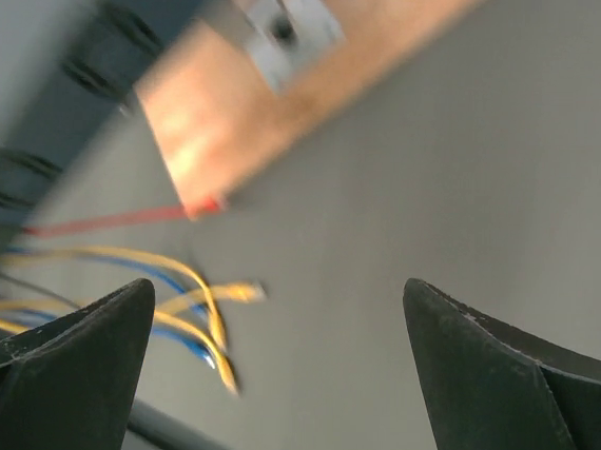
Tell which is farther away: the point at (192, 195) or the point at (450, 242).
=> The point at (192, 195) is farther.
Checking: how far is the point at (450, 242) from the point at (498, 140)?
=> Just about 97 mm.
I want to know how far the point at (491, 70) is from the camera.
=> Maybe 374 mm.
